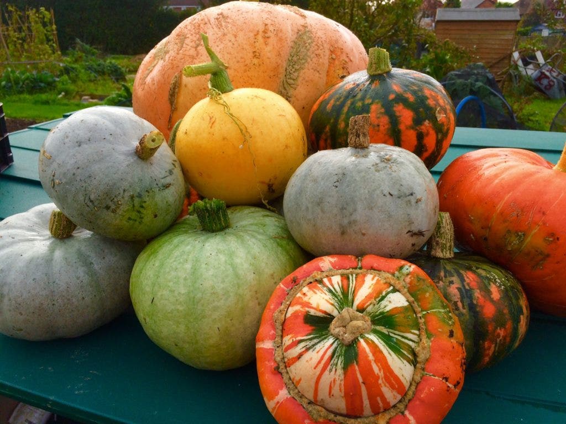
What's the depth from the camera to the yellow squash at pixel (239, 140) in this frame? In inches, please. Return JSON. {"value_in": 33.0}
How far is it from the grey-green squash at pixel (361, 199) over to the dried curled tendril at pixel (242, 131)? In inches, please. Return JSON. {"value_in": 7.8}
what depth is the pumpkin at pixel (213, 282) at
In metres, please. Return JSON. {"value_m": 0.749}
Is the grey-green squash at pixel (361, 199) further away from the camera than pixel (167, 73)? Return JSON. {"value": false}
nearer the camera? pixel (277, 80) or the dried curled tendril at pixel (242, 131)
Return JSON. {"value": "dried curled tendril at pixel (242, 131)"}
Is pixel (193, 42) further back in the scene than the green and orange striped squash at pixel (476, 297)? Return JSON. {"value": true}
